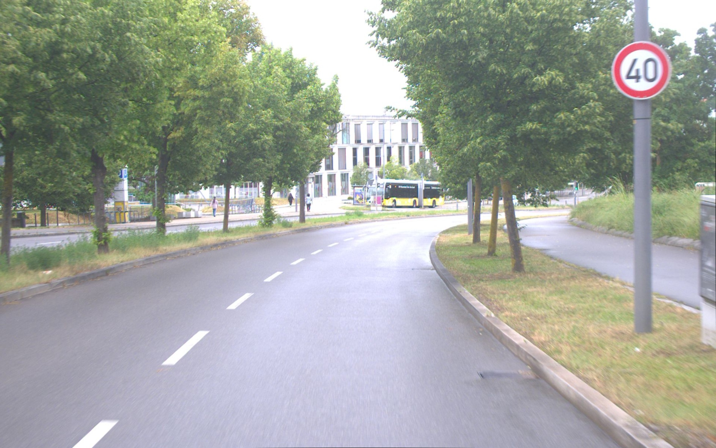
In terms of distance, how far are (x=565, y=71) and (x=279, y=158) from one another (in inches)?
1095

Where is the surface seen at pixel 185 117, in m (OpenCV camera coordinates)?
(-5.05, -3.00, 37.84)

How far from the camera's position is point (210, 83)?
36.9 meters

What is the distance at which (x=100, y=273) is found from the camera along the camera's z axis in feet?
78.0

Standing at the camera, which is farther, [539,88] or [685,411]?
[539,88]

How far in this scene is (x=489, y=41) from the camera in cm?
2389

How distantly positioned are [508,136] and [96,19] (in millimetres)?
8926

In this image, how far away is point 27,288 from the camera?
759 inches

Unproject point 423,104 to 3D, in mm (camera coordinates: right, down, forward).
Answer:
(1995, -3322, 37289)

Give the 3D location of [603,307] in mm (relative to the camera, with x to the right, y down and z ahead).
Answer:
(3377, 1182, 17382)

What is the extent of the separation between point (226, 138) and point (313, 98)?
371 inches

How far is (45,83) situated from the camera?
21.7 m

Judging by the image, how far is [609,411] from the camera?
8697mm

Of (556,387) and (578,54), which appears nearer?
(556,387)

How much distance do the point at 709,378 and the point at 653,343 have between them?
2467 mm

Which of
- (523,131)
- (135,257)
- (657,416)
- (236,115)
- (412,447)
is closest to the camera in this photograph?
(412,447)

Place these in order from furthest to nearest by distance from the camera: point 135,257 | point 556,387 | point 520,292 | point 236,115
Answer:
point 236,115
point 135,257
point 520,292
point 556,387

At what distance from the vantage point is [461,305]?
61.5 ft

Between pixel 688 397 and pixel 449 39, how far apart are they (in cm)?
1235

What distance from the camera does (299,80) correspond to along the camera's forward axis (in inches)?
2257

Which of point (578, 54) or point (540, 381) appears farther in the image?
point (578, 54)

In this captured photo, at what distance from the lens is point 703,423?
8246 mm

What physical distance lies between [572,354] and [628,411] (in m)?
3.19
